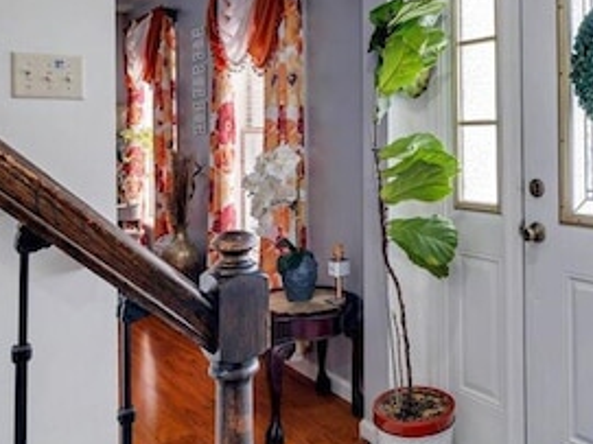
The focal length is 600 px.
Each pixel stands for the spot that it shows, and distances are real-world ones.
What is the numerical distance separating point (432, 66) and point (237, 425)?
5.54ft

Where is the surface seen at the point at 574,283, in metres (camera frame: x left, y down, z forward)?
(-0.91, 0.20, 1.86)

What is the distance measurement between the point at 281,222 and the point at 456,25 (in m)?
1.56

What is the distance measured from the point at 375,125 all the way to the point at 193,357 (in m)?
2.15

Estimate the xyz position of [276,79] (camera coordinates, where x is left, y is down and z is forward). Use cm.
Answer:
(9, -80, 333)

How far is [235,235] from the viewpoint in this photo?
0.95 m

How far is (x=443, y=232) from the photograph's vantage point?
215 centimetres

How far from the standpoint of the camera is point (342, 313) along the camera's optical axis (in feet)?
9.06

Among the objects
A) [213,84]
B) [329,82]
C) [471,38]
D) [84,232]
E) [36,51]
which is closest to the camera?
[84,232]

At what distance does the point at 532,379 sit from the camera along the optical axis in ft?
6.76

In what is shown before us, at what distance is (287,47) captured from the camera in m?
3.20

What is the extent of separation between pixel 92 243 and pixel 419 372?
6.36ft

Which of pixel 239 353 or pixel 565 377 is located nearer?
pixel 239 353

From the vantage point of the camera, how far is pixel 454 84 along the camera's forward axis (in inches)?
88.5

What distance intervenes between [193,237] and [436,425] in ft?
10.1

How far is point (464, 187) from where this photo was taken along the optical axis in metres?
2.28

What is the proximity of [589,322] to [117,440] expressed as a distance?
1.47 m

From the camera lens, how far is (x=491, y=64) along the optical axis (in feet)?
6.87

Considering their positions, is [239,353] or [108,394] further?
[108,394]

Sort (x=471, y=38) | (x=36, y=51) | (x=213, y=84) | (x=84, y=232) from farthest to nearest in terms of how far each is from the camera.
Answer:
(x=213, y=84) → (x=471, y=38) → (x=36, y=51) → (x=84, y=232)

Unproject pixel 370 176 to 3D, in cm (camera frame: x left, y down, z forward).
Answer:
(-33, -20, 250)

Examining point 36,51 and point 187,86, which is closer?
point 36,51

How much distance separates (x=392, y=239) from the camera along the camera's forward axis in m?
2.18
